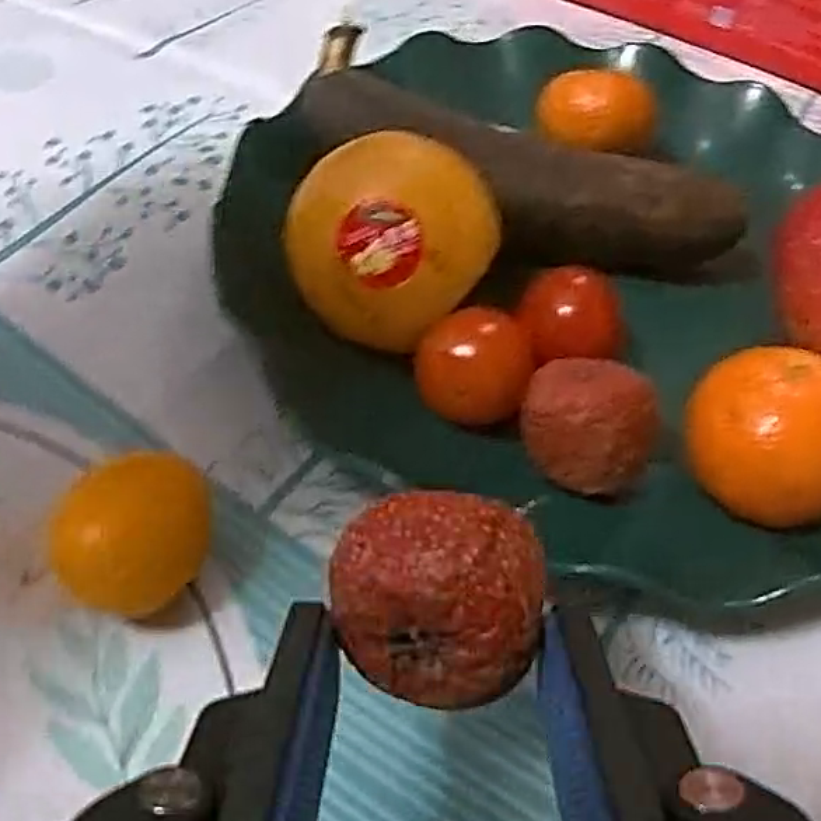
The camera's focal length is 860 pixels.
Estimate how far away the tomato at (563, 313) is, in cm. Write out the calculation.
True size ≈ 2.6 cm
Opposite edges: (517, 316), (621, 310)
Size in pixels = √((621 − 517)² + (316 − 310)²) = 104 px
Distance from the camera = focal length × true size ÷ size in pixels = 860 × 2.6 ÷ 104 = 21.5 cm
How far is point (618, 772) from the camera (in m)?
0.077
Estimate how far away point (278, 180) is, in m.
0.245
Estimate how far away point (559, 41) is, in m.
0.315
